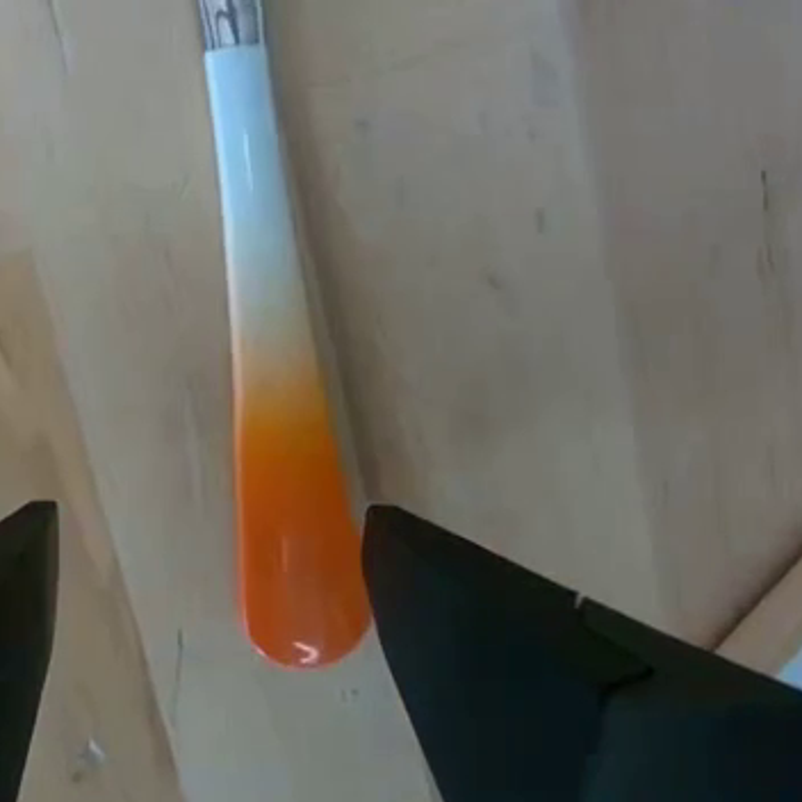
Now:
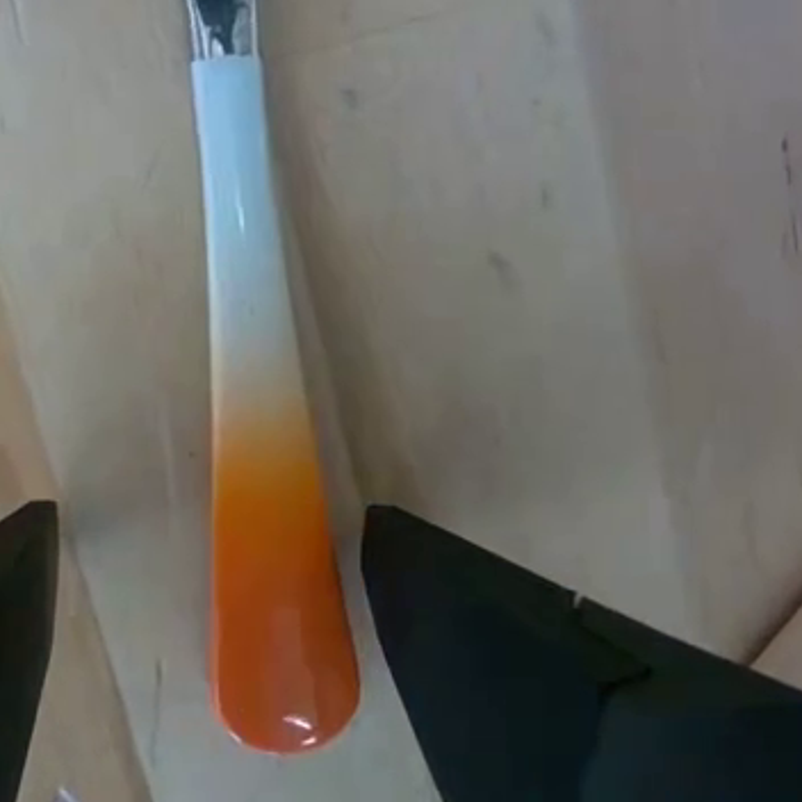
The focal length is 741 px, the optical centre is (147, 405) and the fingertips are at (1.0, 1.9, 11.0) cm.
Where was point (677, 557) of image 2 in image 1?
[653, 540]
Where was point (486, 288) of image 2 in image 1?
[482, 300]
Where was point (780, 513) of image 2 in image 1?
[750, 503]
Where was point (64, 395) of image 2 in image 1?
[100, 387]
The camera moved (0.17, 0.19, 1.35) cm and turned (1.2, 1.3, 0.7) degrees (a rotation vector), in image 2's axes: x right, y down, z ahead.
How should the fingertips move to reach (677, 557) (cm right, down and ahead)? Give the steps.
In image 1: (653, 540)
Lens distortion: small
Without the rotation = (653, 540) rotated by (-1.2, -1.3, -0.7) degrees = (632, 548)
Disparity in x = 632 - 677 = -45 px
Pixels from centre = 632 - 147 = 485 px
Depth = (focal length * move right - pixels from centre * move ahead) / disparity = (741 * 0.17 - 485 * 1.35) / (-45) = (125.97 - 654.75) / (-45) = -528.78 / (-45) = 11.8 cm
Right of the camera: about 8.6 cm
Down from the camera: about 2.5 cm
From the fingertips = (right, down, depth) - fingertips = (8.6, 2.5, 11.8) - (1.0, 1.9, 11.0) = (7.6, 0.6, 0.8) cm
If I closed now, would that point be between the fingertips? no
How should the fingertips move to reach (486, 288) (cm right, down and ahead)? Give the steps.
In image 1: (482, 300)
Lens distortion: small
Without the rotation = (482, 300) rotated by (-1.2, -1.3, -0.7) degrees = (460, 313)
Disparity in x = 460 - 486 = -26 px
Pixels from centre = 460 - 147 = 313 px
Depth = (focal length * move right - pixels from centre * move ahead) / disparity = (741 * 0.17 - 313 * 1.35) / (-26) = (125.97 - 422.55) / (-26) = -296.58 / (-26) = 11.4 cm
Right of the camera = (x - centre x) * depth / focal length = (486 - 147) * 11.4 / 741 = 5.2 cm
Down from the camera = (y - centre y) * depth / focal length = (288 - 405) * 11.4 / 741 = -1.8 cm
From the fingertips = (right, down, depth) - fingertips = (5.2, -1.8, 11.4) - (1.0, 1.9, 11.0) = (4.2, -3.7, 0.4) cm
If I closed now, would that point be between the fingertips? no
